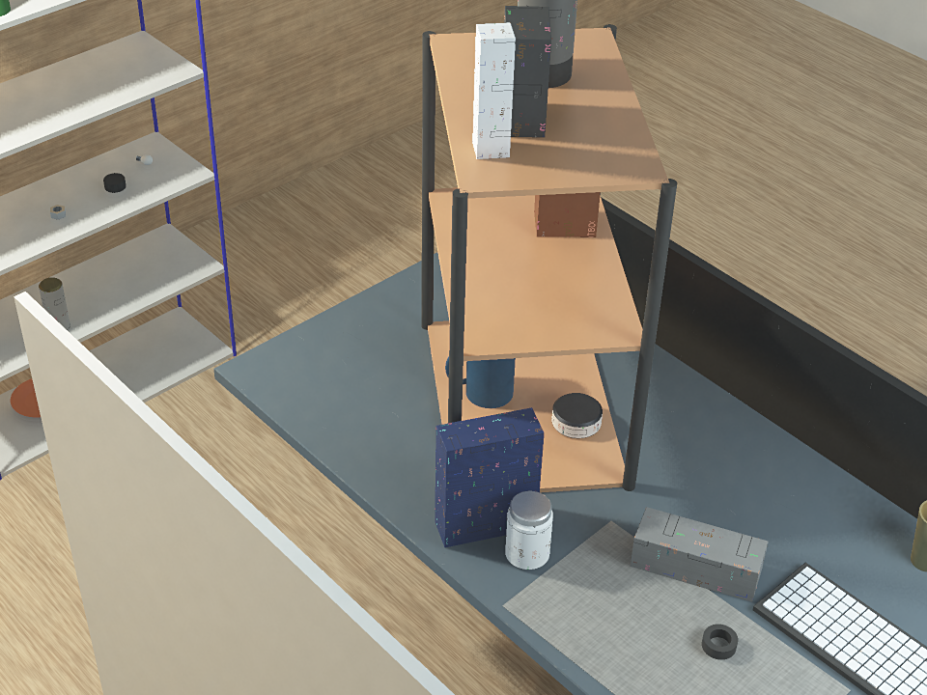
1. From the camera, how far is the jar at <528, 530>?
(a) 2.26 metres
(b) 3.41 metres
(c) 5.16 metres
(d) 1.50 metres
(a) 2.26 metres
2. Depth reading at the box at <698, 553>?
(a) 6.72 metres
(b) 11.58 metres
(c) 3.90 metres
(d) 2.27 metres
(d) 2.27 metres
3. Which is at a greater distance from the camera, the spot at pixel <526, 392> or the spot at pixel <533, 193>?
(a) the spot at pixel <533, 193>
(b) the spot at pixel <526, 392>
(b) the spot at pixel <526, 392>
4. Find the distance between the jar at <528, 530> and the box at <698, 553>.
(a) 0.26 metres
(b) 0.38 metres
(c) 0.57 metres
(a) 0.26 metres
5. Depth to the spot at pixel <518, 434>, please.
(a) 2.24 metres
(b) 3.34 metres
(a) 2.24 metres
6. The spot at pixel <721, 493> to the spot at pixel <912, 650>, how far?
(a) 0.10 metres
(b) 0.05 metres
(c) 0.41 metres
(d) 0.20 metres
(c) 0.41 metres
7. What depth would a depth sensor at the camera report for the spot at pixel <532, 569>?
(a) 4.40 metres
(b) 2.32 metres
(b) 2.32 metres
8. i need the depth for the spot at pixel <569, 197>
(a) 2.42 metres
(b) 1.14 metres
(c) 1.66 metres
(d) 0.78 metres
(a) 2.42 metres
